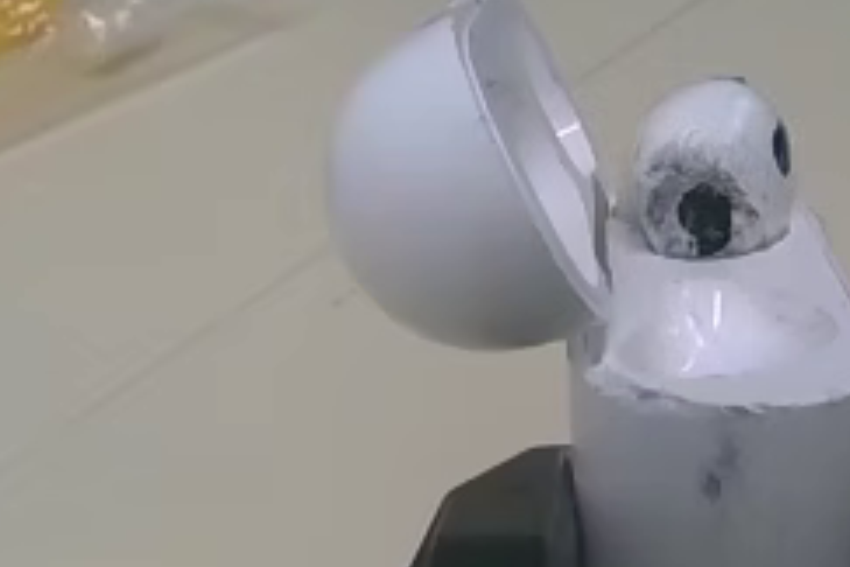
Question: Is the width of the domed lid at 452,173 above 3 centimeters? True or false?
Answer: False.

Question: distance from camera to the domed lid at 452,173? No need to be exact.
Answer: 8 centimeters.

